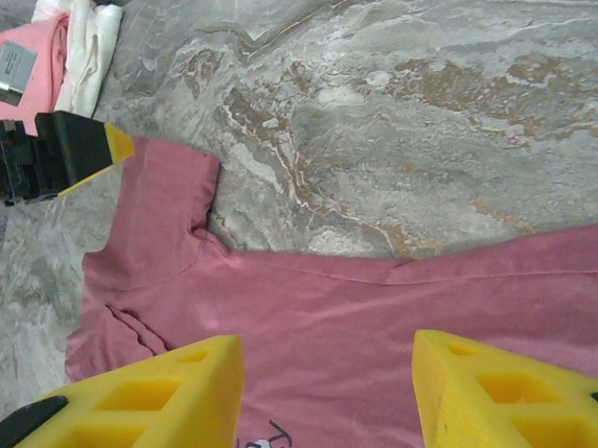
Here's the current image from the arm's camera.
**Question:** What is the projected distance from the fingertips to the cloth located at column 325, row 325 along the approach direction?
**Answer:** around 0.126 m

